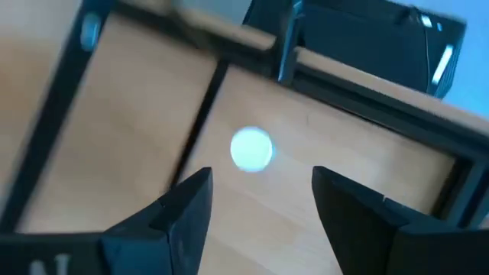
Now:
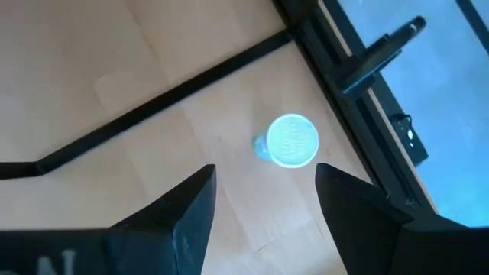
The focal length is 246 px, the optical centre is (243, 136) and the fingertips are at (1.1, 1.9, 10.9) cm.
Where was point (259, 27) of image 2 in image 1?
[202, 73]
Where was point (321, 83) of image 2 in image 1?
[268, 78]
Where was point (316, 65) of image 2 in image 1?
[255, 71]
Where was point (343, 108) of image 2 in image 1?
[294, 86]
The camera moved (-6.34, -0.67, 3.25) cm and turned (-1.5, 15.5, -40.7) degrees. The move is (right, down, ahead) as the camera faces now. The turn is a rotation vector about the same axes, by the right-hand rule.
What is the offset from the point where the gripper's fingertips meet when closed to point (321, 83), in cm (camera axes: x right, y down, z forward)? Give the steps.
Same point in image 1: (268, 78)
Lens distortion: small
With the camera's turn undone = (268, 78) rotated by (1.5, -15.5, 40.7) degrees = (241, 80)
Disparity in x = 241 - 321 = -80 px
Pixels from centre = 241 - 243 = -2 px
Depth = (focal length * move right - pixels from centre * move ahead) / disparity = (246 * (-6.34) - (-2) * 3.25) / (-80) = (-1559.64 - (-6.5)) / (-80) = -1553.14 / (-80) = 19.4 cm
Right of the camera = (x - centre x) * depth / focal length = (321 - 243) * 19.4 / 246 = 6.2 cm
Down from the camera = (y - centre y) * depth / focal length = (83 - 136) * 19.4 / 246 = -4.2 cm
From the fingertips = (right, down, depth) - fingertips = (6.2, -4.2, 19.4) - (1.1, 1.9, 10.9) = (5.1, -6.1, 8.5) cm
Between the fingers? no
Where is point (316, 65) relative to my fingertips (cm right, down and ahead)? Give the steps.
Same point in image 1: (255, 71)
Lens distortion: small
With the camera's turn undone = (255, 71) rotated by (1.5, -15.5, 40.7) degrees = (236, 66)
Disparity in x = 236 - 316 = -80 px
Pixels from centre = 236 - 243 = -7 px
Depth = (focal length * move right - pixels from centre * move ahead) / disparity = (246 * (-6.34) - (-7) * 3.25) / (-80) = (-1559.64 - (-22.75)) / (-80) = -1536.89 / (-80) = 19.2 cm
Right of the camera = (x - centre x) * depth / focal length = (316 - 243) * 19.2 / 246 = 5.7 cm
Down from the camera = (y - centre y) * depth / focal length = (65 - 136) * 19.2 / 246 = -5.5 cm
From the fingertips = (right, down, depth) - fingertips = (5.7, -5.5, 19.2) - (1.1, 1.9, 10.9) = (4.6, -7.4, 8.3) cm
Between the fingers? no
